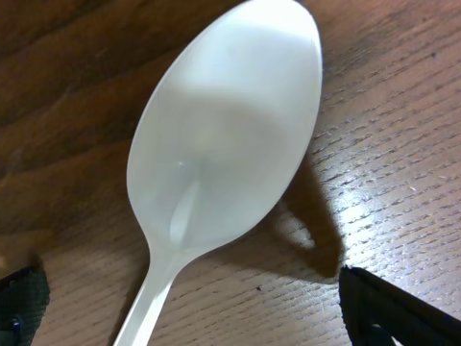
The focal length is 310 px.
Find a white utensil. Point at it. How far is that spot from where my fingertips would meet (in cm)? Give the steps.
Where the fingertips would meet: pixel (186, 284), depth ≈ 9.5 cm
White utensil: pixel (224, 131), depth ≈ 7.4 cm
Forward = object depth − fingertip depth = 7.4 − 9.5 = -2.1 cm
Right of the fingertips ≈ 0.9 cm
Down from the fingertips ≈ -4.4 cm
Distance = √(forward² + right² + down²) = √((-2.1)² + 0.9² + (-4.4)²) = 5.0 cm
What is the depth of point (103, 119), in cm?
7.8
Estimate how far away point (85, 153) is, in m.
0.08
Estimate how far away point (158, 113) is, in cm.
7.0
